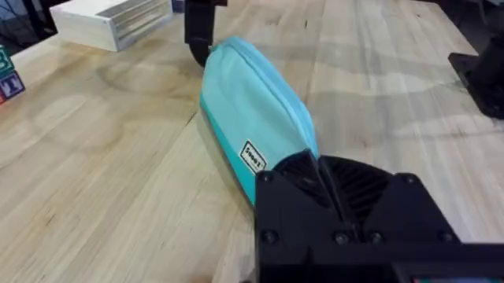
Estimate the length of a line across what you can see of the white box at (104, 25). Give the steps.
True span ≈ 19.0 cm
Endpoints: (56, 25), (160, 25)
Span in pixels = 160 − 56 = 104 px
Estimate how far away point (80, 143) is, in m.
0.320
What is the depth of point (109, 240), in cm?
23.1
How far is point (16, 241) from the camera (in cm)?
22.3
